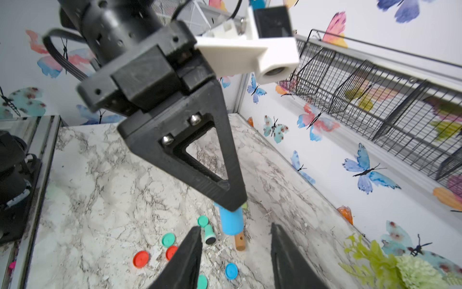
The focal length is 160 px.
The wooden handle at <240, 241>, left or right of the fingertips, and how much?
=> About 1.7 centimetres to the right, I think.
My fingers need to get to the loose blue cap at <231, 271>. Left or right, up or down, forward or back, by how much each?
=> Move the gripper 0.2 centimetres to the left, 28.3 centimetres down and 12.7 centimetres forward.
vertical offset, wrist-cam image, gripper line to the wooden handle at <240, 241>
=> Estimate: 25.4 centimetres down.
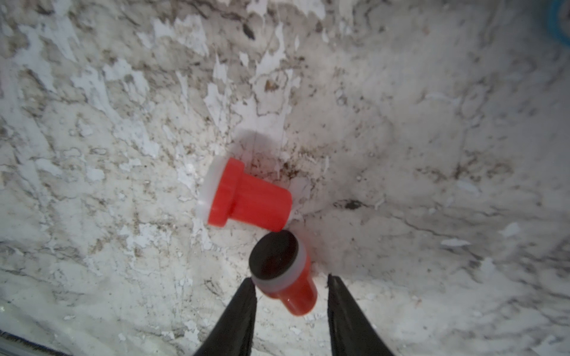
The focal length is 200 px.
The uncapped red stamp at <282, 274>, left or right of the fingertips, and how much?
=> About 0.2 centimetres to the left, I think.
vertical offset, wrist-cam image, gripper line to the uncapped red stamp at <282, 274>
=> Estimate: 1.9 centimetres up.
